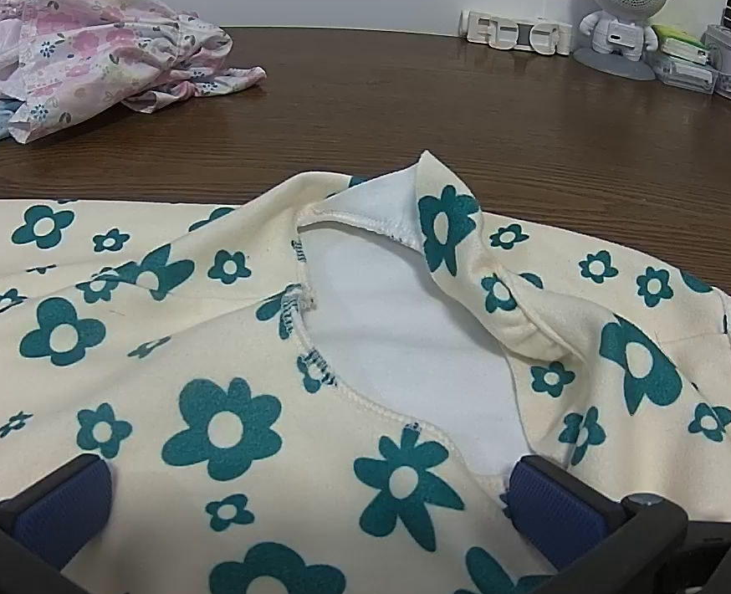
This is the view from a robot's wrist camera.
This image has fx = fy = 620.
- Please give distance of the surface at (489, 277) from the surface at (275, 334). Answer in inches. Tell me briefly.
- About 2.6 inches, straight-line.
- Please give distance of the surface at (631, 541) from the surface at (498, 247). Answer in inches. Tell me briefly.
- About 5.6 inches, straight-line.
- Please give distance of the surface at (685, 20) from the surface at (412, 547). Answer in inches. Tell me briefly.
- About 25.3 inches, straight-line.
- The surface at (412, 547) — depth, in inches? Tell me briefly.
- About 5.4 inches from the camera.
